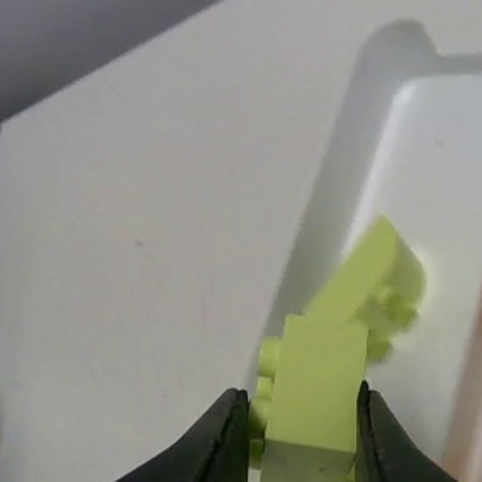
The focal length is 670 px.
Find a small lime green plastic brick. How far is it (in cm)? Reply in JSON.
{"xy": [375, 289], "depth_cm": 24.3}
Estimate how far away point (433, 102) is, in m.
0.299
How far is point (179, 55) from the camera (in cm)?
40.7
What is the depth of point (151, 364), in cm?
32.5
